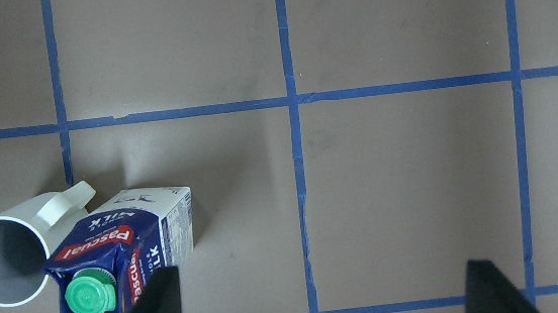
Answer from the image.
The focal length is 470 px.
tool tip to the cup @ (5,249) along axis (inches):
11.4
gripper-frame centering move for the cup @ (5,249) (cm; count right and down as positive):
[-28.8, 11.3]
